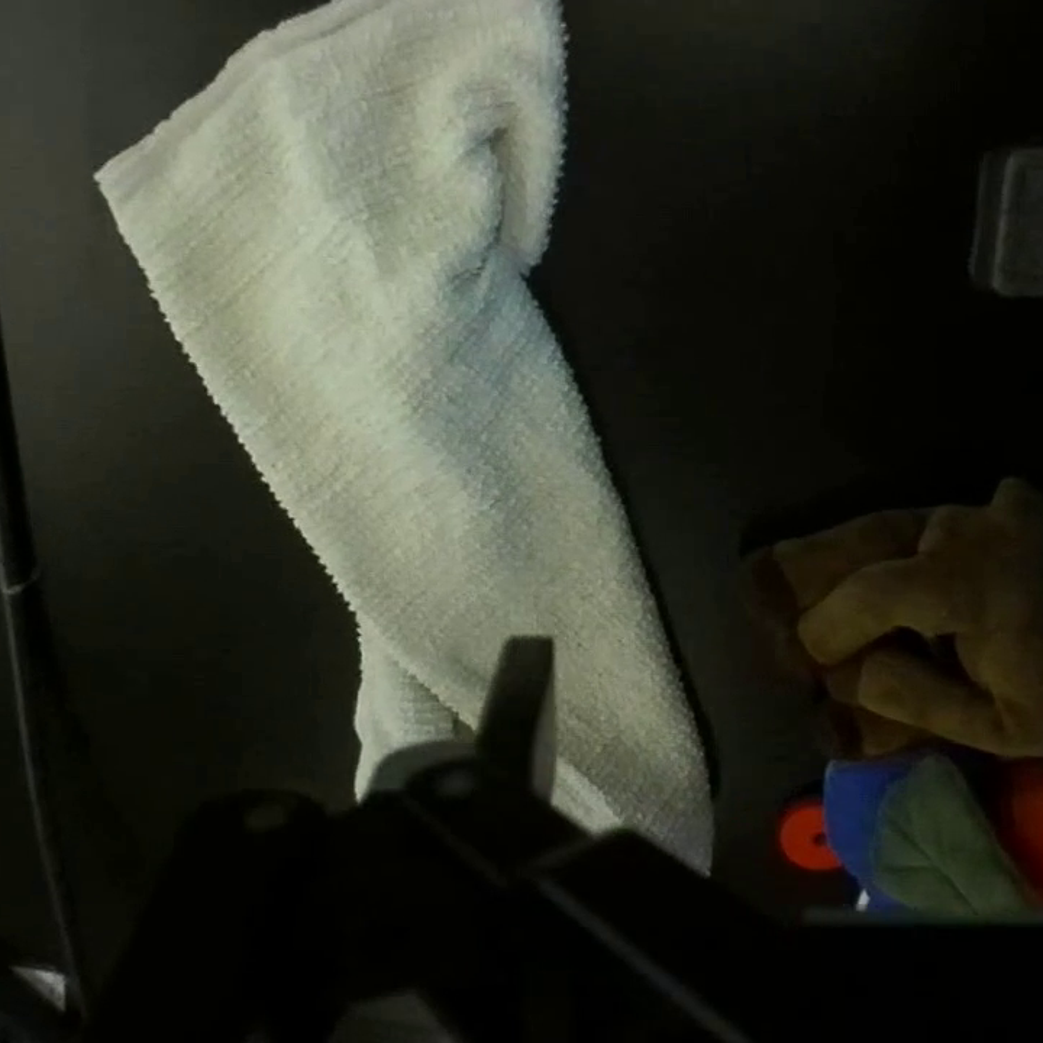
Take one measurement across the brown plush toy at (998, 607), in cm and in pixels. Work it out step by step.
Actual span ≈ 9.0 cm
Edges: (972, 507), (1037, 755)
Span in the image = √((1037 - 972)² + (755 - 507)²) = 256 px
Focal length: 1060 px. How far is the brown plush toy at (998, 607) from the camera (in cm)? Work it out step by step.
Distance from the camera = focal length × actual span / span in the image = 1060 × 9.0 / 256 = 37.3 cm
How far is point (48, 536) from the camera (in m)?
0.45
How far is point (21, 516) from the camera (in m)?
0.45
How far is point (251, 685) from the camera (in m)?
0.48
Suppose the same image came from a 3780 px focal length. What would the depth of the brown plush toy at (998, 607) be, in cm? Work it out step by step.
Distance from the camera = focal length × actual span / span in the image = 3780 × 9.0 / 256 = 132.9 cm
